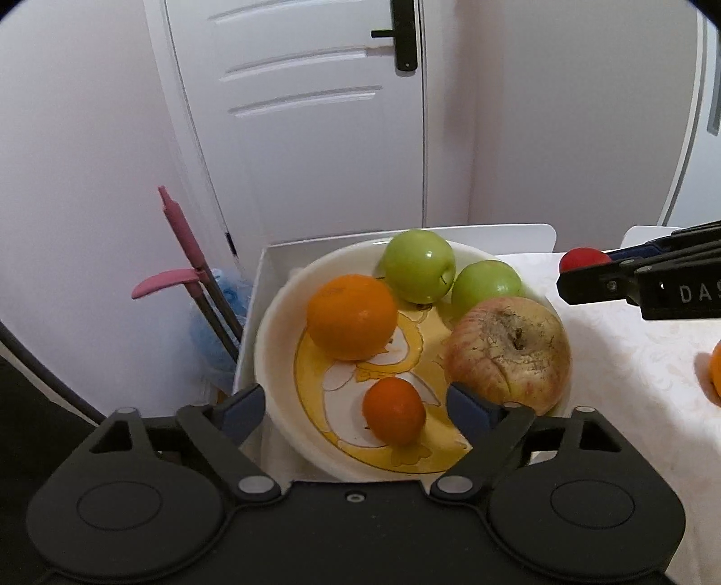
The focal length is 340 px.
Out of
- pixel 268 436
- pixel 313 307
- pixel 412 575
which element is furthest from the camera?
pixel 313 307

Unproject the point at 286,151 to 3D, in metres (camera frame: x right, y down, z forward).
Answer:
(-0.229, -0.540, 1.010)

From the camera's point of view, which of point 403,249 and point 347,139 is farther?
point 347,139

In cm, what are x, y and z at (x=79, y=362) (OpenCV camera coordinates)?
(-53.1, 9.6, 47.7)

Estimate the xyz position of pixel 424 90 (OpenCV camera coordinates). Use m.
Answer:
(0.220, -0.708, 0.877)

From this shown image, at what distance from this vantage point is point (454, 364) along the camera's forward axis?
0.518 feet

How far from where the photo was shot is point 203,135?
3.018 feet

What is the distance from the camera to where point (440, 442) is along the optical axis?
176mm

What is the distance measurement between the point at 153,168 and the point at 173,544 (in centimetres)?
103.0

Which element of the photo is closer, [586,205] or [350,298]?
[350,298]

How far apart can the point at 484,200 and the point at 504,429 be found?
115.7cm

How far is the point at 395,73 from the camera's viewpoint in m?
0.833

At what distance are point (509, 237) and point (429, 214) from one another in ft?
3.350

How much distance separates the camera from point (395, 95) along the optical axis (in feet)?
2.917

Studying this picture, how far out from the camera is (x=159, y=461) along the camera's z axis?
0.201 ft

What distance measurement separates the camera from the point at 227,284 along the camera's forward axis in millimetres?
774

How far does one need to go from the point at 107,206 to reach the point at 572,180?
1.035m

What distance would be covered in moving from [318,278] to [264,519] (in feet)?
0.678

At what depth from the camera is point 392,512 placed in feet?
0.176

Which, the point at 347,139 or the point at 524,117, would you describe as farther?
the point at 347,139

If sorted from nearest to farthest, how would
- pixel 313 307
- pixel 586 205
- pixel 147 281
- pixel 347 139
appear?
pixel 313 307 → pixel 147 281 → pixel 586 205 → pixel 347 139

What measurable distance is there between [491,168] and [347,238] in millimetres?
916

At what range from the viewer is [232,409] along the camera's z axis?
111 mm
